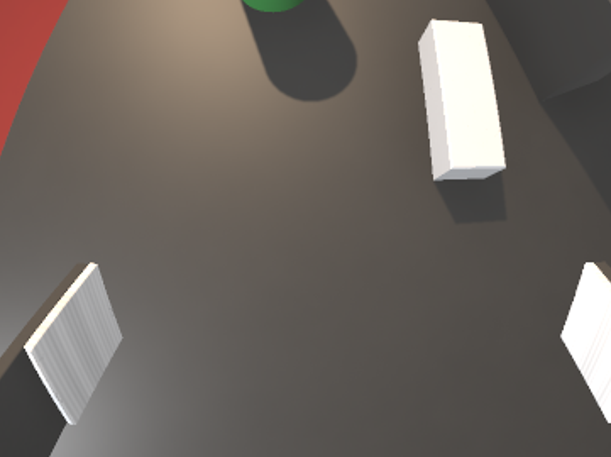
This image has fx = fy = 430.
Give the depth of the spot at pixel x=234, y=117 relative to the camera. About 22.8cm.
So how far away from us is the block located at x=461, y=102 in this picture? About 20.2cm.
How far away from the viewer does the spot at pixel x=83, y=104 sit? About 22.6cm.
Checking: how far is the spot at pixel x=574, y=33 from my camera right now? About 17.8cm.
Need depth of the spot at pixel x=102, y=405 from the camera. About 21.3cm.
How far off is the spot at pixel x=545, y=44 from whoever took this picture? About 20.4cm.
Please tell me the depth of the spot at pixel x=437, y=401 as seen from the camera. About 21.8cm.
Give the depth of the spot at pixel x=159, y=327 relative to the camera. About 21.8cm.
